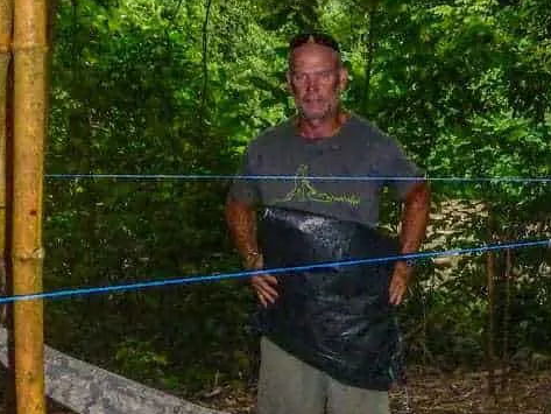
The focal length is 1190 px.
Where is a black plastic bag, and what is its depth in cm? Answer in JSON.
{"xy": [332, 297], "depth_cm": 346.2}
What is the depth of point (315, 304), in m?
3.473
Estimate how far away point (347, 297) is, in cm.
346.8
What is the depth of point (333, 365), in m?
3.512
